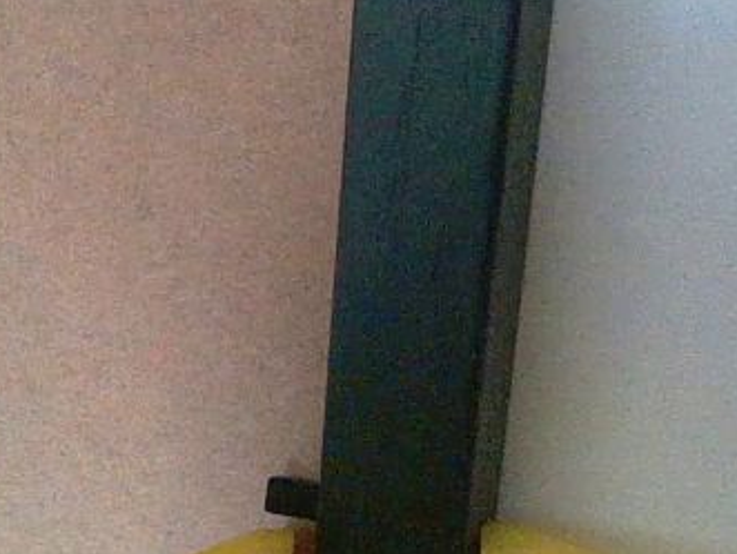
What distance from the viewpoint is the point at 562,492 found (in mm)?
93

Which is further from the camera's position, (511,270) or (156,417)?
(156,417)

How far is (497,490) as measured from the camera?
0.09 metres

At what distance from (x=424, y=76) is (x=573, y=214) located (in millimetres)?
21

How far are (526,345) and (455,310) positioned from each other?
1.4 cm

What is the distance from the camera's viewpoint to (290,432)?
0.341 feet

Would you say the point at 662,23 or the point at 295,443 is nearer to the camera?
the point at 662,23

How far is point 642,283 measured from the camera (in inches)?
3.41

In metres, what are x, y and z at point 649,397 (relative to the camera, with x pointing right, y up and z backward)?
(0.028, -0.012, -0.088)

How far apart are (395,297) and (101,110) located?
4.7 centimetres

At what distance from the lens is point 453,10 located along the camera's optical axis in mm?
78

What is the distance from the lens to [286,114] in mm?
97

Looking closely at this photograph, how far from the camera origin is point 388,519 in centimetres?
8.6

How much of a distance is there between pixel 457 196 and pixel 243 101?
0.105 feet

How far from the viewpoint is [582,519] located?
9.3 cm

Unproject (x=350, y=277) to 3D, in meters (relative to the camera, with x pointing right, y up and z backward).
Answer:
(-0.002, 0.000, -0.085)

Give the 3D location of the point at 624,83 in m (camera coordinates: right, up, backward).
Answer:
(0.025, 0.019, -0.084)

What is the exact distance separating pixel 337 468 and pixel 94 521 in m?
0.05

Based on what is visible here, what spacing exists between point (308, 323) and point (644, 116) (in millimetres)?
43

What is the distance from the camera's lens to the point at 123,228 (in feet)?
0.35

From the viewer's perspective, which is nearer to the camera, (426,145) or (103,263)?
(426,145)
